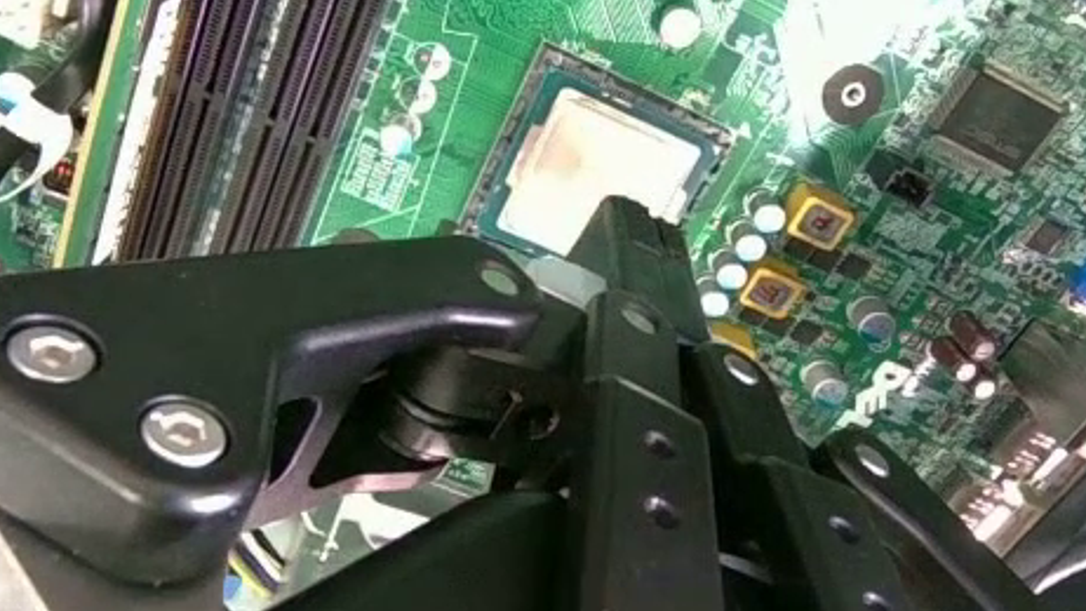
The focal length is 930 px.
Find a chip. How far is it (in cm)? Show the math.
Pixel: (993, 118)
Endpoints: (970, 161), (1021, 80)
Span in pixels = sqrt((1021 - 970)**2 + (161 - 80)**2) = 96 px
Real span ~ 1.8 cm
Distance = focal length * real span / span in pixels = 930 * 1.8 / 96 = 17.4 cm
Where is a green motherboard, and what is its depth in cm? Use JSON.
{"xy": [664, 5], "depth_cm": 17.2}
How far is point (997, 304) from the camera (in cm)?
20.6
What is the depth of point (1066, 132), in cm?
18.5
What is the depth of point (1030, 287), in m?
0.203
